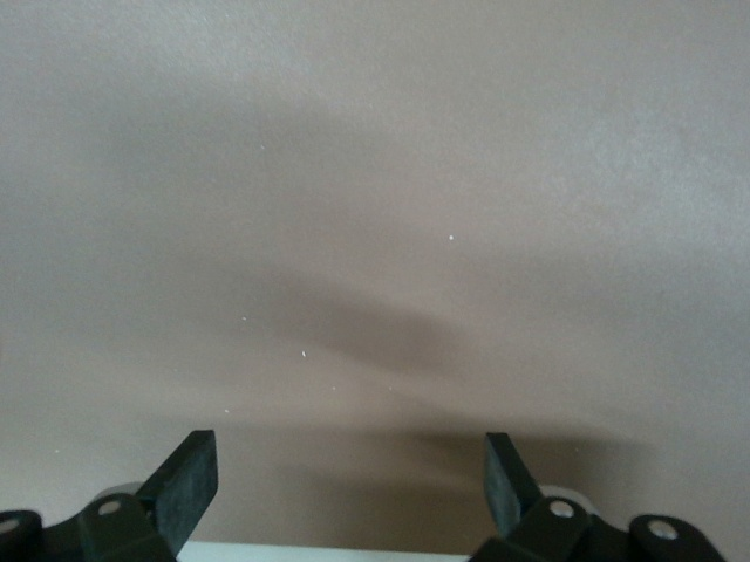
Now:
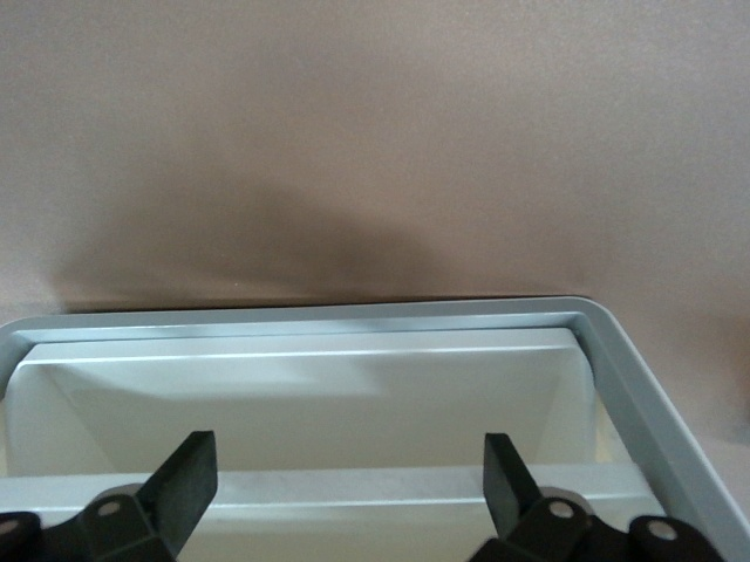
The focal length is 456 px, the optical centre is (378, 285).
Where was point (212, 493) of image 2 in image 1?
on the gripper
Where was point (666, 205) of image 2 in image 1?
out of view
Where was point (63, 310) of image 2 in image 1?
out of view
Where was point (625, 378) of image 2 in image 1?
out of view
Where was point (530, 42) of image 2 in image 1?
hidden
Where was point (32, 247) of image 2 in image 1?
out of view
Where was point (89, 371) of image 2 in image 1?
out of view
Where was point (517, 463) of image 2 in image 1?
on the gripper
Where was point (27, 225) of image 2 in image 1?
out of view
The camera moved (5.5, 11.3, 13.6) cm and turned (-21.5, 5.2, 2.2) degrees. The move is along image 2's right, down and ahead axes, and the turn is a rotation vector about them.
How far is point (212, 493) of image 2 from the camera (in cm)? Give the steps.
Match in image 1: it moves with the camera, so can't triangulate
Depth by eye ≈ 14.7 cm
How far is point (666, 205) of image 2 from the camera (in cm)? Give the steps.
Match in image 1: out of view, so can't triangulate
Depth by eye ≈ 18.2 cm
